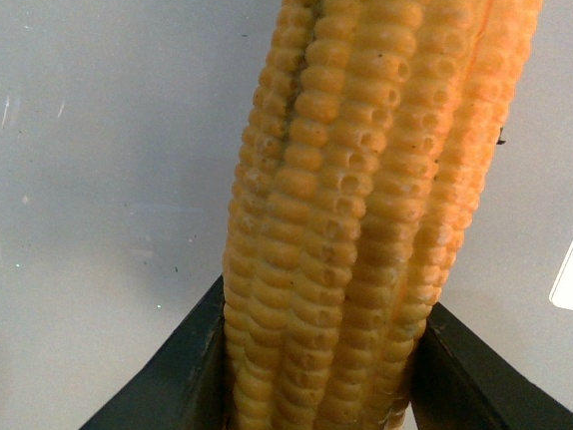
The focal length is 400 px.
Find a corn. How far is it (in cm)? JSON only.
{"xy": [399, 50], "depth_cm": 6.0}
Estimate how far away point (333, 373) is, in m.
0.07
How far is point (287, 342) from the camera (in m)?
0.07
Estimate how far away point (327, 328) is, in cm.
6.7
